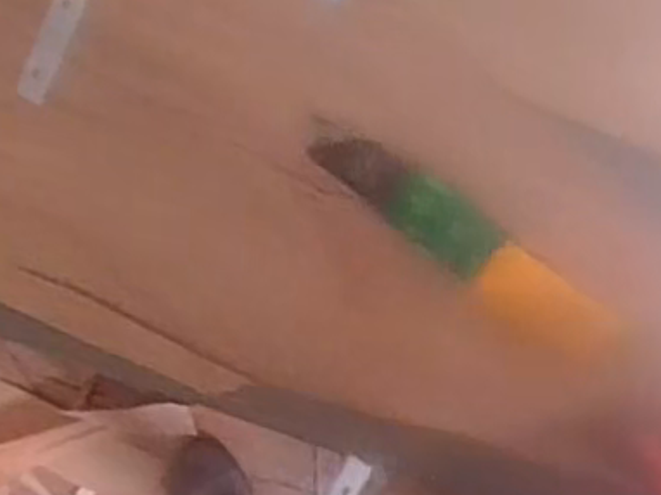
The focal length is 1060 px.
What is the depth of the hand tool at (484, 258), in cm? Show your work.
Edges: (322, 132), (602, 356)
Physical size across the line of sight ≈ 15.7 cm
Apparent size = √((602 − 322)² + (356 − 132)²) = 359 px
Distance from the camera = focal length × physical size / apparent size = 1060 × 15.7 / 359 = 46.4 cm
